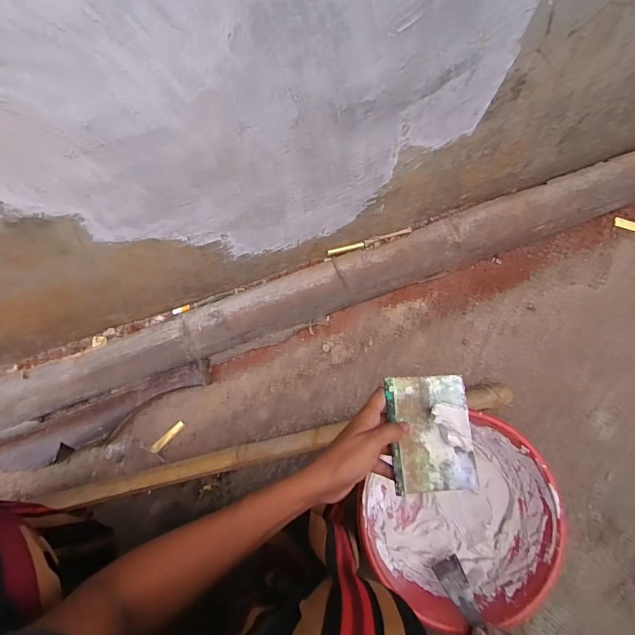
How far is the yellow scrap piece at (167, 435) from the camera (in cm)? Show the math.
Edges: (151, 452), (183, 421)
Physical span ≈ 6.8 cm
Apparent span = √((183 - 151)² + (452 - 421)²) = 45 px
Focal length ≈ 420 px
Distance from the camera = focal length × physical span / apparent span = 420 × 6.8 / 45 = 63.5 cm
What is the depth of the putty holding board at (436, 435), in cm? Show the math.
Edges: (423, 377), (437, 492)
Physical span ≈ 12.2 cm
Apparent span = √((437 - 423)² + (492 - 377)²) = 116 px
Distance from the camera = focal length × physical span / apparent span = 420 × 12.2 / 116 = 44.2 cm
